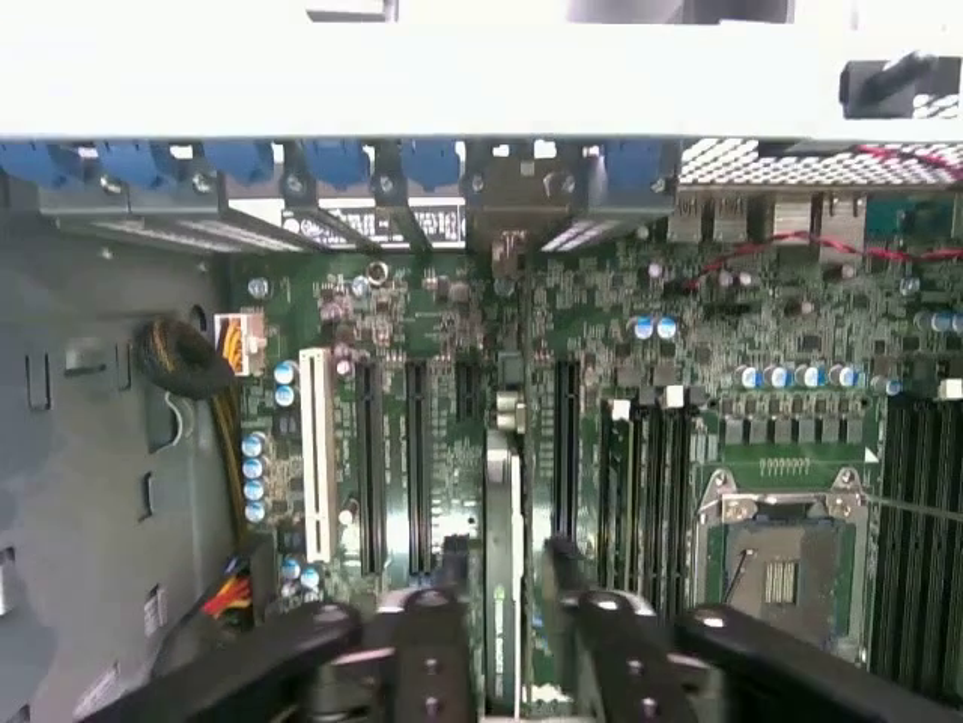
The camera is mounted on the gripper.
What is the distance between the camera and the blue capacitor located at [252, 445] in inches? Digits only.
9.5
